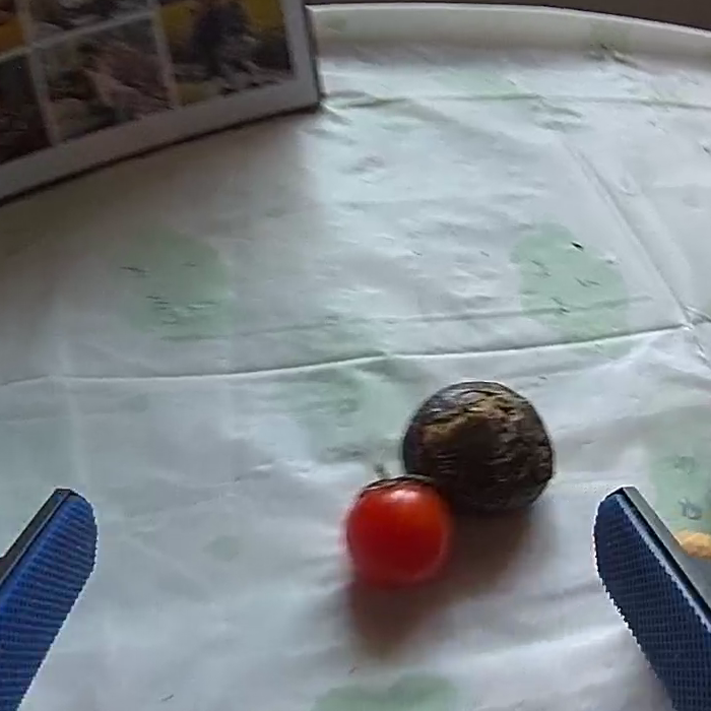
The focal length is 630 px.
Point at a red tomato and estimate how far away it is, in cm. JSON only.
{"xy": [399, 528], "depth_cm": 14.1}
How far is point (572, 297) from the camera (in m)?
0.224
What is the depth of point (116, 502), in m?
0.168
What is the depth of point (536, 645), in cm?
13.6
